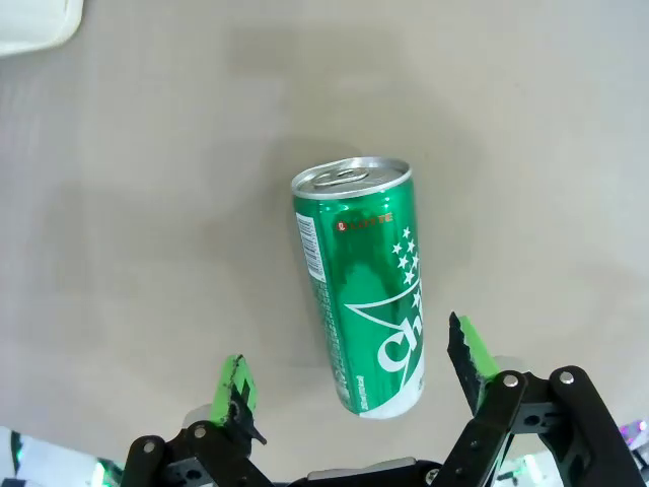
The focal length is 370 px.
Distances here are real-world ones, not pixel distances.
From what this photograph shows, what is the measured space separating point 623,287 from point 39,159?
42.6cm

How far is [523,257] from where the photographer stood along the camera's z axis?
211mm

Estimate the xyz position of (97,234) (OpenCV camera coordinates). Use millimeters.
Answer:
(-127, -8, 178)

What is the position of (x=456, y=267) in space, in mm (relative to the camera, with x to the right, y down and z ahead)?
(78, 11, 209)

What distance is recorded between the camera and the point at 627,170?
19.0cm

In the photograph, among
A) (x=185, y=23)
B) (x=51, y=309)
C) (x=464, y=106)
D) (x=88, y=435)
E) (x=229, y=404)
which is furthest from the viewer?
(x=88, y=435)

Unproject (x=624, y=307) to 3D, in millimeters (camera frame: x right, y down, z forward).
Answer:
(267, 53, 248)

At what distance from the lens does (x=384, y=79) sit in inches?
6.28

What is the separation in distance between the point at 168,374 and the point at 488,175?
236 mm

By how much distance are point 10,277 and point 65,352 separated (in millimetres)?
67

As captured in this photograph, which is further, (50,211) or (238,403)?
(50,211)

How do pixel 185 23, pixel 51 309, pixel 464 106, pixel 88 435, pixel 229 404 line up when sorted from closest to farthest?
1. pixel 229 404
2. pixel 185 23
3. pixel 464 106
4. pixel 51 309
5. pixel 88 435

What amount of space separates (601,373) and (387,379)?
28.7cm

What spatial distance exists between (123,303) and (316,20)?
18.9 cm

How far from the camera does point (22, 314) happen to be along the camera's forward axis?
195mm

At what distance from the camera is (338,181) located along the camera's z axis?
149mm

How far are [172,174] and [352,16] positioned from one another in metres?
0.114

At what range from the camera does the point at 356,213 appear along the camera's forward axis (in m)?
0.136

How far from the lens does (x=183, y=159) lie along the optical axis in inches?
6.56

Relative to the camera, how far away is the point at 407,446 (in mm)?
286

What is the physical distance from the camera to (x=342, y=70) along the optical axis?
0.156 metres

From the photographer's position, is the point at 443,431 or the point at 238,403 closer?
the point at 238,403

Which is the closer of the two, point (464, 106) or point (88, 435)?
point (464, 106)
